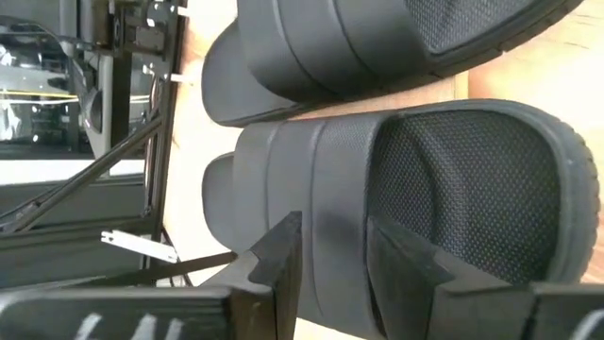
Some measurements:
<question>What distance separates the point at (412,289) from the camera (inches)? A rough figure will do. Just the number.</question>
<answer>3</answer>
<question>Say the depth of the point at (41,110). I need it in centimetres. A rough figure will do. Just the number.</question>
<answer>297</answer>
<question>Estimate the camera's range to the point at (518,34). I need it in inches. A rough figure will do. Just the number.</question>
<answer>4</answer>
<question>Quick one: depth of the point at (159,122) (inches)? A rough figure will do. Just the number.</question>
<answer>22</answer>
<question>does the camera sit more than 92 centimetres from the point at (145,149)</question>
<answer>No.</answer>
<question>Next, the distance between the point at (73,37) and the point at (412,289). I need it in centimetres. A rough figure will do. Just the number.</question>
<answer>55</answer>
